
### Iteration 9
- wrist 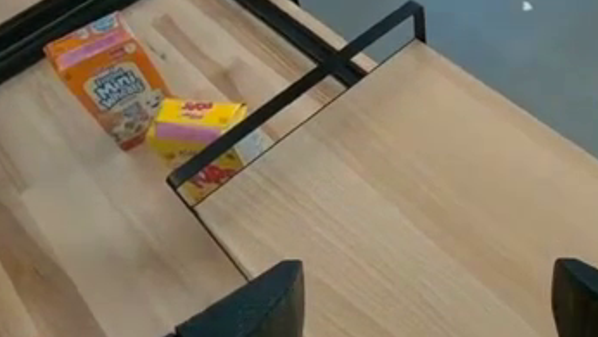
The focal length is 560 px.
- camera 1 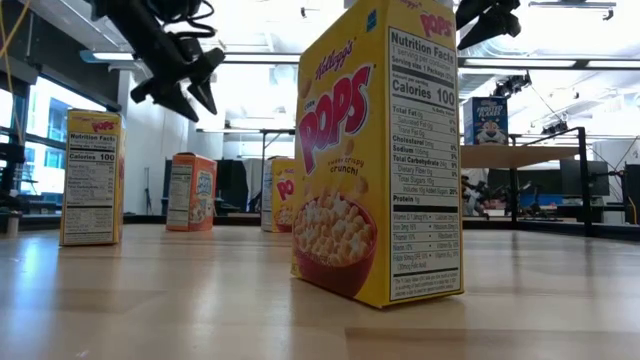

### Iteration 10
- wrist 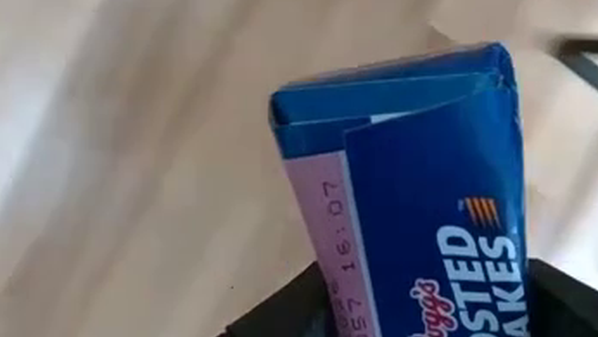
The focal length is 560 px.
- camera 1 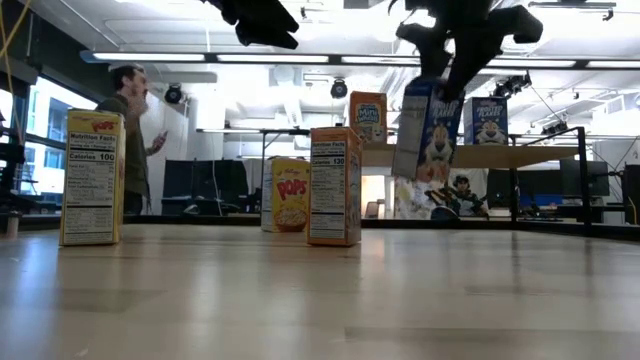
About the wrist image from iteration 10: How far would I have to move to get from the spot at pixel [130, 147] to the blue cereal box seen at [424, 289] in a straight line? about 20.4 cm
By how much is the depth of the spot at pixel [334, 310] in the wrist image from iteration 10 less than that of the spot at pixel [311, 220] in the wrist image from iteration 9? 25.5 cm
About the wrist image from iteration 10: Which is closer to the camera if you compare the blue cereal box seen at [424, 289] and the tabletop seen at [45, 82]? the blue cereal box
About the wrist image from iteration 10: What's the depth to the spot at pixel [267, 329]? about 7.6 cm
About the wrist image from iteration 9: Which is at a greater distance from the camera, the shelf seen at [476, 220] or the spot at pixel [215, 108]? the spot at pixel [215, 108]
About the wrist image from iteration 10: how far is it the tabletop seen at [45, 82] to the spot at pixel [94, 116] about 2.2 cm
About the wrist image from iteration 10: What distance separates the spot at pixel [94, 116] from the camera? about 25.3 cm
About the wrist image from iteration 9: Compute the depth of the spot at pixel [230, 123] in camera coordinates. about 42.9 cm
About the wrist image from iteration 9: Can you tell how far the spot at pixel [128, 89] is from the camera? about 56.1 cm
